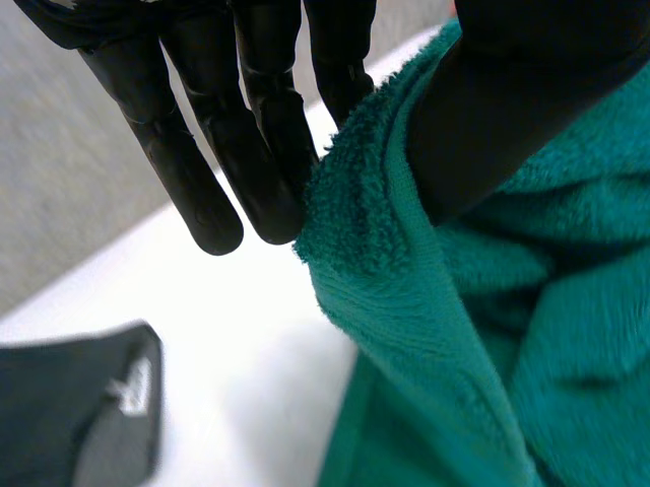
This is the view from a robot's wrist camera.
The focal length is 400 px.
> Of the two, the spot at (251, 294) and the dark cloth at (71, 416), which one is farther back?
The spot at (251, 294).
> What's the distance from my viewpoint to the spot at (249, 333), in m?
Around 0.333 metres.
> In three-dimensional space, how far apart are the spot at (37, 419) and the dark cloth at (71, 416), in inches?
Around 1.1 inches.
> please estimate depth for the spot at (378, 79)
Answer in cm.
Around 76.9 centimetres.
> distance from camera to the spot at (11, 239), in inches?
Around 22.4 inches.
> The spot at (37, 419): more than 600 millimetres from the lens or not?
No.
